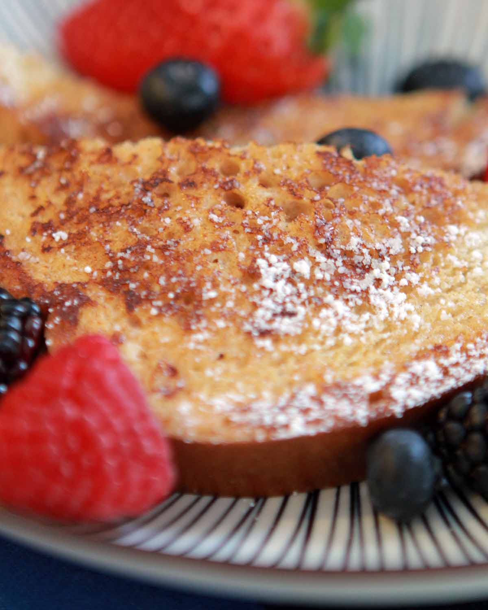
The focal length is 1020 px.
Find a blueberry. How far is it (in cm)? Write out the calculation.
Location: (401, 473)
Opposite edges: (398, 428), (403, 519)
Size in pixels = sqrt((403 - 398)^2 + (519 - 428)^2) = 91 px
Physical size ≈ 1.5 cm
Distance from the camera = focal length * physical size / size in pixels = 1020 * 1.5 / 91 = 16.8 cm
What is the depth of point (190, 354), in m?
0.176
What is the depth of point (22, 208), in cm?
19.3
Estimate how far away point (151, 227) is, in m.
0.186
